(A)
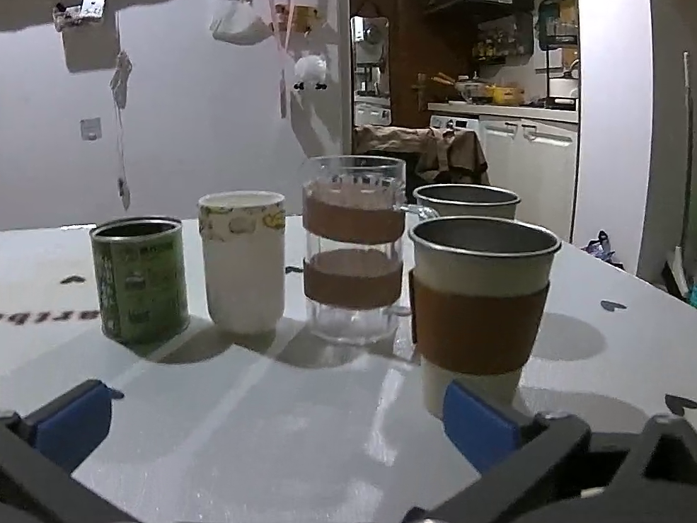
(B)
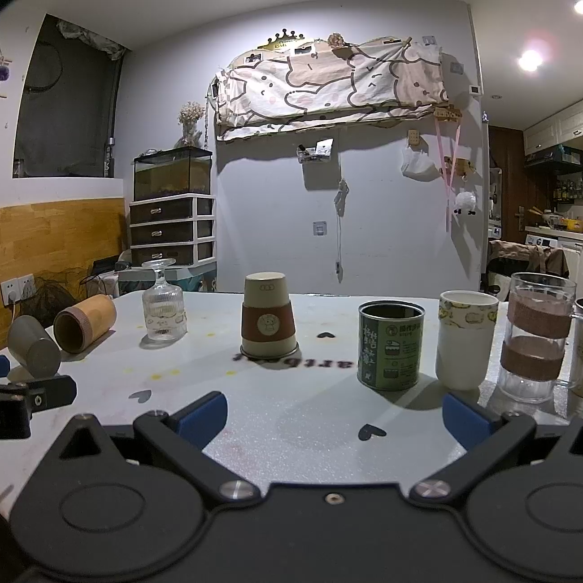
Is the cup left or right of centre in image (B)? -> right
